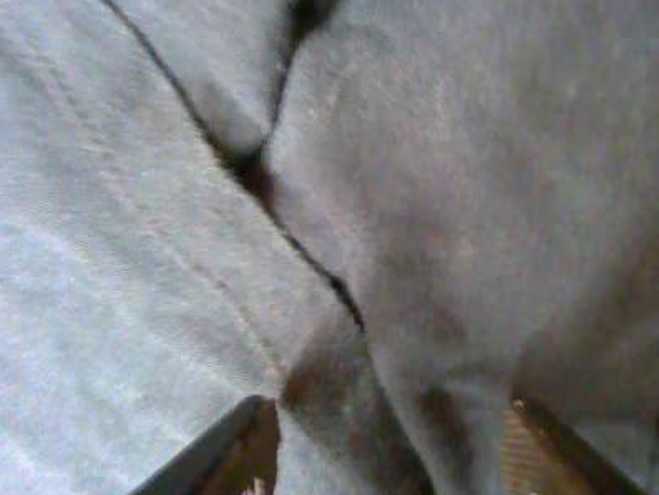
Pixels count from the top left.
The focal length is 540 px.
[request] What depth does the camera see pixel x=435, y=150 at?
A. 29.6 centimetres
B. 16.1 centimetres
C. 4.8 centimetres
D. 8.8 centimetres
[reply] D. 8.8 centimetres
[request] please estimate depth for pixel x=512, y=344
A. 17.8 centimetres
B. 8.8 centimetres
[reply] B. 8.8 centimetres
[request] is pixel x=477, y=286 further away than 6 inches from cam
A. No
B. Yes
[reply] A. No
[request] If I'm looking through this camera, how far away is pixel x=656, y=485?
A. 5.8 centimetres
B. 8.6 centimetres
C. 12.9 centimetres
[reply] B. 8.6 centimetres
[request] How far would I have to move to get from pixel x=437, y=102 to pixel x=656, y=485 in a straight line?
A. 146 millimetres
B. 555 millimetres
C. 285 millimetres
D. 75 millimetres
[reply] D. 75 millimetres
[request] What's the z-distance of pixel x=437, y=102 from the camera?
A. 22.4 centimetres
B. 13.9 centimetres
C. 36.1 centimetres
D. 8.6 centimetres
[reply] D. 8.6 centimetres
